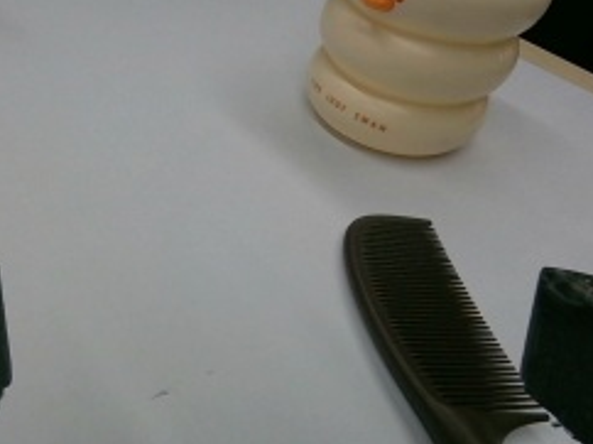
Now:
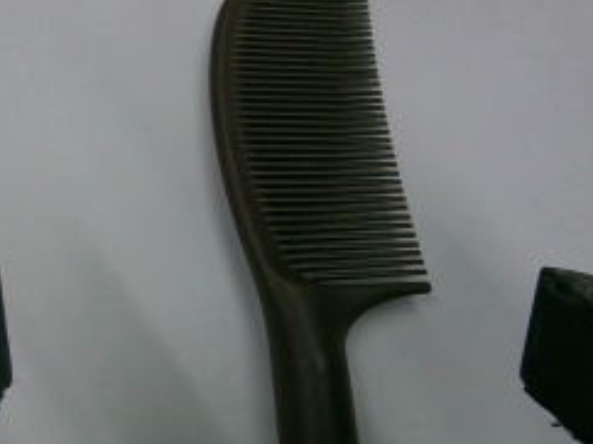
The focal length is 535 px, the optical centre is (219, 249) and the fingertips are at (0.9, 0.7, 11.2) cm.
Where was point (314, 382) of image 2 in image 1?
out of view
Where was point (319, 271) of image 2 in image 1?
[467, 402]
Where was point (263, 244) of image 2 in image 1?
[420, 380]
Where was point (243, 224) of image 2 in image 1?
[400, 369]
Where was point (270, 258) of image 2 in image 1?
[429, 390]
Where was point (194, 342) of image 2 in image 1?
out of view
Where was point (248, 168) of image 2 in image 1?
[393, 329]
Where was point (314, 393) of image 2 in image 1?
out of view
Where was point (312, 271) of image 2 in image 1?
[461, 401]
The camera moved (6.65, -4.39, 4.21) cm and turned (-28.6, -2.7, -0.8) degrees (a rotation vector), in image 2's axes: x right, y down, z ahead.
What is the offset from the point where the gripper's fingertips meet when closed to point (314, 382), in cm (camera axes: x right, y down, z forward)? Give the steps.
In image 1: out of view, so can't triangulate
Estimated depth ≈ 12.6 cm
Right of the camera = (x − centre x) × depth / focal length = (314 − 219) × 12.6 / 535 = 2.2 cm
Down from the camera = (y − centre y) × depth / focal length = (382 − 249) × 12.6 / 535 = 3.1 cm
Offset = (right, down, depth) − fingertips = (2.2, 3.1, 12.6) − (0.9, 0.7, 11.2) = (1.3, 2.4, 1.4) cm
Between the fingers? no
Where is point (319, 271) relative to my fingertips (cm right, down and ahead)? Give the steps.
In image 1: (467, 402)
Lens distortion: small
Without the rotation = (467, 402) rotated by (28.6, 2.7, 0.8) degrees = (494, 133)
Shift in x = 494 − 319 = 175 px
Pixels from centre = 494 − 219 = 275 px
Depth = (focal length × move right − pixels from centre × move ahead) / shift = (535 × 6.65 − 275 × 4.21) / 175 = (3557.75 − 1157.75) / 175 = 2400 / 175 = 13.7 cm
Right of the camera = (x − centre x) × depth / focal length = (319 − 219) × 13.7 / 535 = 2.6 cm
Down from the camera = (y − centre y) × depth / focal length = (271 − 249) × 13.7 / 535 = 0.6 cm
Offset = (right, down, depth) − fingertips = (2.6, 0.6, 13.7) − (0.9, 0.7, 11.2) = (1.7, -0.1, 2.5) cm
Between the fingers? no
